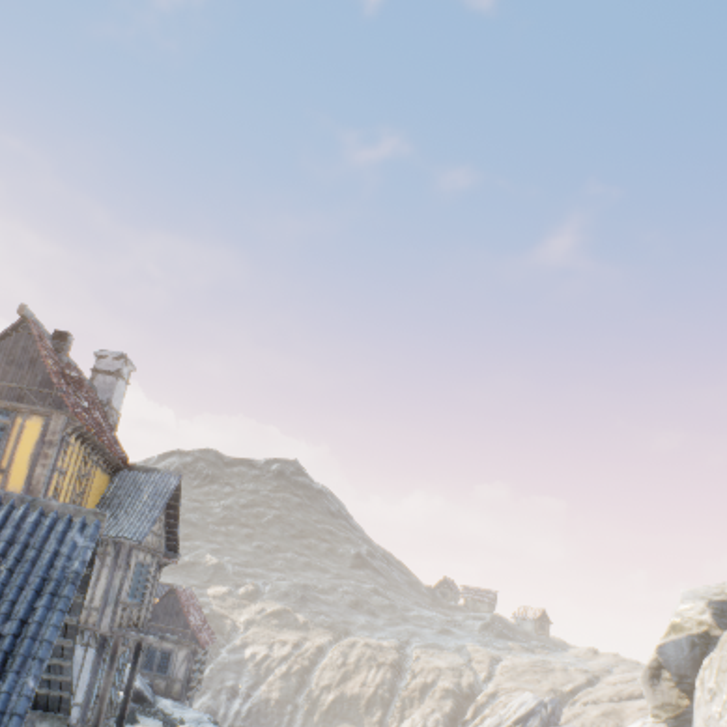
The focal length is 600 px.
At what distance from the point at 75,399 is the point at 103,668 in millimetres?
9211

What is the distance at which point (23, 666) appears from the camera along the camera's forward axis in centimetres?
534

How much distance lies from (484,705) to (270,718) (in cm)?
2169

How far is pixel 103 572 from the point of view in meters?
18.6

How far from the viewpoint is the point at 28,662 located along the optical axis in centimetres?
541

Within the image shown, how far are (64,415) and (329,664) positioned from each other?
5939cm

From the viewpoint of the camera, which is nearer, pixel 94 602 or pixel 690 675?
pixel 94 602

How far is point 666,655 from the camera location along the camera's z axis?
37493 millimetres

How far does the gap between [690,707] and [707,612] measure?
5573 mm

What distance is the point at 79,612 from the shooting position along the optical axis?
7.60 metres

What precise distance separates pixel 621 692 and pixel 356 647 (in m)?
27.8

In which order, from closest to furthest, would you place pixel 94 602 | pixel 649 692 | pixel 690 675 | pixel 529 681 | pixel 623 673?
1. pixel 94 602
2. pixel 690 675
3. pixel 649 692
4. pixel 529 681
5. pixel 623 673

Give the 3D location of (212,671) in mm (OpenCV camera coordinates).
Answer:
(-16198, 32972, 59086)

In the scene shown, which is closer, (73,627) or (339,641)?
(73,627)

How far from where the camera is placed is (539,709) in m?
46.8

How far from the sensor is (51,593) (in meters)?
6.10

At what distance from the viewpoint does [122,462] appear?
21.3 m

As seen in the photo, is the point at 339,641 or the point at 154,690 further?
the point at 339,641

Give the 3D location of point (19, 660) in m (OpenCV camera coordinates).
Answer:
(-3.47, 3.03, 5.34)

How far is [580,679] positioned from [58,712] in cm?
7356

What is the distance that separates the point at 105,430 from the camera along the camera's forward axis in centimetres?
2072

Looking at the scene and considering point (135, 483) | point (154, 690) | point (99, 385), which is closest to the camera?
point (135, 483)

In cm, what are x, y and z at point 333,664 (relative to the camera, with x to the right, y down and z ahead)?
(-375, 3462, 6569)
